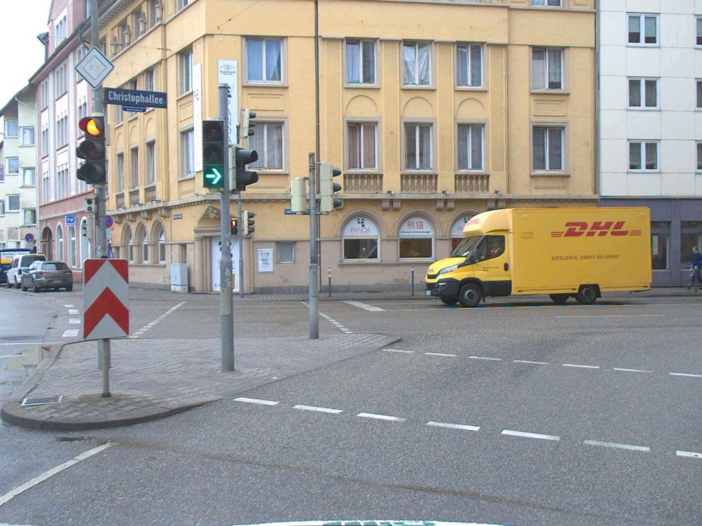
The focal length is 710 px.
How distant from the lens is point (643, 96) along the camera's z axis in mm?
30712

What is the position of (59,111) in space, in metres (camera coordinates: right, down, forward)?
(-19.76, -9.74, 47.62)

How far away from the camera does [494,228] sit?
69.7 feet

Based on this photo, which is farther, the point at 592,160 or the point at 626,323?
the point at 592,160

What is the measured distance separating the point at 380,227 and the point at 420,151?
5.50 metres

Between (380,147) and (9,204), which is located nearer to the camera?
(380,147)

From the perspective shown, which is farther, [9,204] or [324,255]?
[9,204]

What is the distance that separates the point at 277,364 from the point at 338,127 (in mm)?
19594

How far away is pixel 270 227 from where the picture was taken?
28112 mm

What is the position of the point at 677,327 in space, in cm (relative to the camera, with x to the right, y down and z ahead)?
(681, 129, 1487)

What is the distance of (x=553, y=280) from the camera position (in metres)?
21.4

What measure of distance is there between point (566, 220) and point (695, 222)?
51.0 feet

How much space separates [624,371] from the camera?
31.5 ft

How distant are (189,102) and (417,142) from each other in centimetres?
949

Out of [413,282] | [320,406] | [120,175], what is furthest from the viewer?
[120,175]

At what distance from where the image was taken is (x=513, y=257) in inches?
834

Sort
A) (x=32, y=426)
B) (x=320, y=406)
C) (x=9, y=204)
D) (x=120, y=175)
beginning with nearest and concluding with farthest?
(x=32, y=426), (x=320, y=406), (x=120, y=175), (x=9, y=204)

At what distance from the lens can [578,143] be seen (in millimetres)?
30165

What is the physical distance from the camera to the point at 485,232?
21.2m

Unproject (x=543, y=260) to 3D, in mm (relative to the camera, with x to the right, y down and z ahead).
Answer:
(5761, -70, 21304)

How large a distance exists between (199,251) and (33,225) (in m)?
31.4

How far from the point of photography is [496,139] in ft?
96.2

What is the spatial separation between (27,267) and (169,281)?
11.8m
